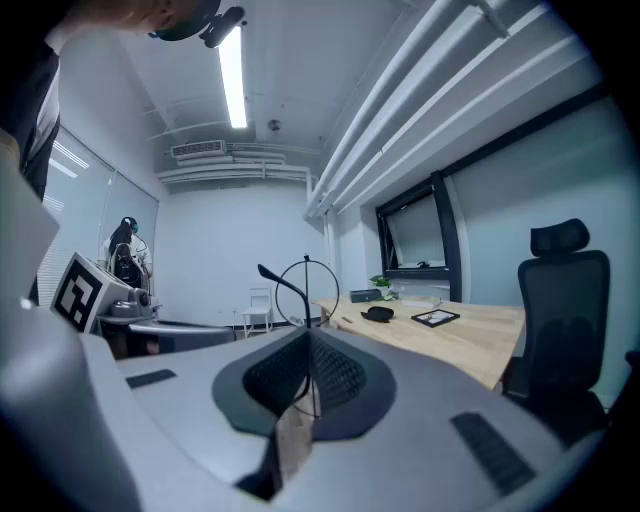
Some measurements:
<question>How much deeper does pixel (350, 198) sit in the image than pixel (351, 344)?</question>
<answer>approximately 201 cm</answer>
<question>Along the viewing direction, how far away is the small dark case @ (378, 312)?</question>
<answer>approximately 80 cm</answer>
<question>Which one is more in the foreground, pixel (267, 312) or pixel (364, 180)?</question>
<answer>pixel (364, 180)</answer>
<question>does pixel (251, 134) sit further than 90 cm away from the lens
True or false?</question>
<answer>true</answer>
<question>Estimate the real-world distance between pixel (350, 198) and the small dark case @ (378, 312).</question>
<answer>approximately 174 cm</answer>
<question>What depth would a depth sensor at the camera report for pixel (240, 154)?</question>
<answer>approximately 215 cm</answer>
